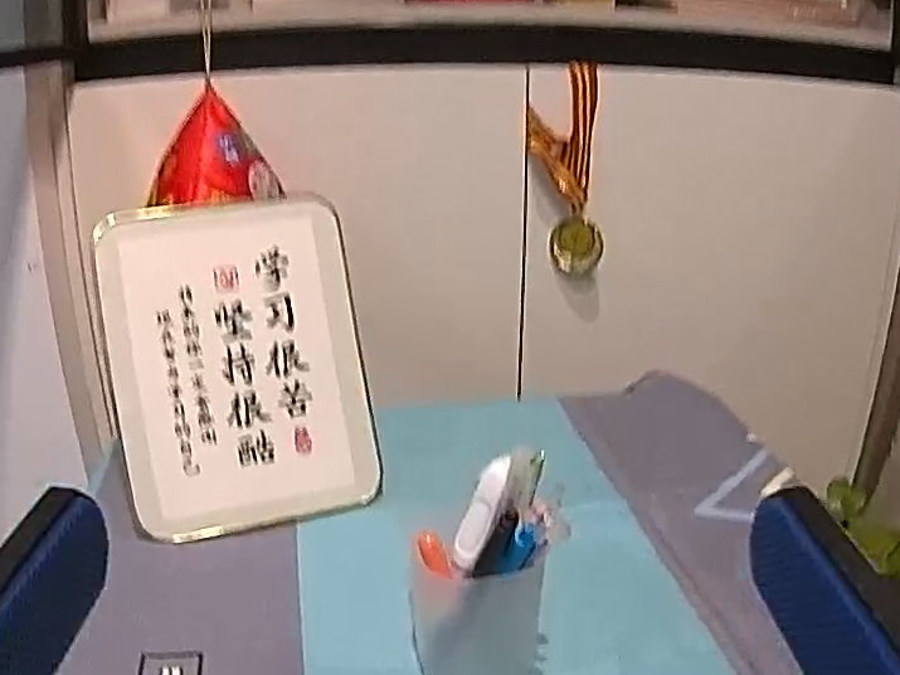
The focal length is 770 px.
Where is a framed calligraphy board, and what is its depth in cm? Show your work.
Position in the image: (241, 365)
Opposite edges: (104, 379), (357, 335)
Apparent span = √((357 − 104)² + (379 − 335)²) = 257 px
Real span ≈ 19.8 cm
Depth = focal length × real span / apparent span = 770 × 19.8 / 257 = 59.3 cm
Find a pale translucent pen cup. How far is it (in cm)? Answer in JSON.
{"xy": [480, 623], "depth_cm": 38.2}
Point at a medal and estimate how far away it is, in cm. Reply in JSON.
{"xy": [577, 239], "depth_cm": 88.2}
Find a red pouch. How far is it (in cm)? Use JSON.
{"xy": [212, 158], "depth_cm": 75.4}
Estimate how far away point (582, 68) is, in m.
0.838
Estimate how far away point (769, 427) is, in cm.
100.6
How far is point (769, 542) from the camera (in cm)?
10.0
